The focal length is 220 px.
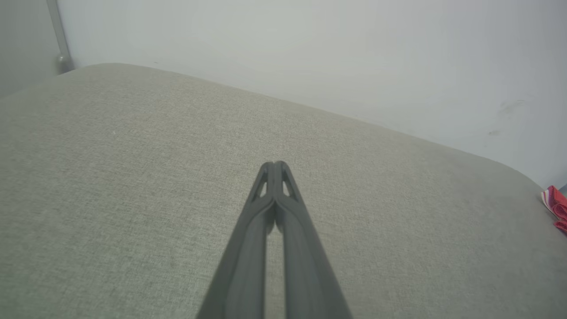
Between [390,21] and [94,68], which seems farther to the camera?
[390,21]

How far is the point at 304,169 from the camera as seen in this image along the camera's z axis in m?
0.290

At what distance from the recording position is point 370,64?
0.621 m

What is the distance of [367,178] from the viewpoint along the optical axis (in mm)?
308

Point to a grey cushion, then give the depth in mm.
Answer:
[133,177], 219 mm

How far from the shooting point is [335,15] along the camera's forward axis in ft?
1.825

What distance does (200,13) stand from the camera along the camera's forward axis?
1.895 ft

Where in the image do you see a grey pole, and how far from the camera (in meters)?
(60,34), 0.614 meters

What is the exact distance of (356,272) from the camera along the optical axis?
0.663 ft

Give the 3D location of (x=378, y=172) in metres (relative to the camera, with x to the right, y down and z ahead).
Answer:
(0.146, 0.030, 0.328)

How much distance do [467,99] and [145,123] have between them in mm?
860

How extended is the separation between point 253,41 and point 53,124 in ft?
1.628

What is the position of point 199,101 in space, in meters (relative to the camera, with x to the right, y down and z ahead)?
(-0.142, -0.089, 0.372)

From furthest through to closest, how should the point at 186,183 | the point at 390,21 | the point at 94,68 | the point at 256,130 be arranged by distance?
1. the point at 390,21
2. the point at 94,68
3. the point at 256,130
4. the point at 186,183

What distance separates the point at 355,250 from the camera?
21.9 cm

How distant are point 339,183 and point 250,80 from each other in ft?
1.660

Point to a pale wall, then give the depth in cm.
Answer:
[310,53], 61.7 cm

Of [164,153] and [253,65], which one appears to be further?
[253,65]

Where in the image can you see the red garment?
(557, 206)

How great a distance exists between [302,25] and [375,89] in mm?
289

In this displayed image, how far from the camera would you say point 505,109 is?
664 mm
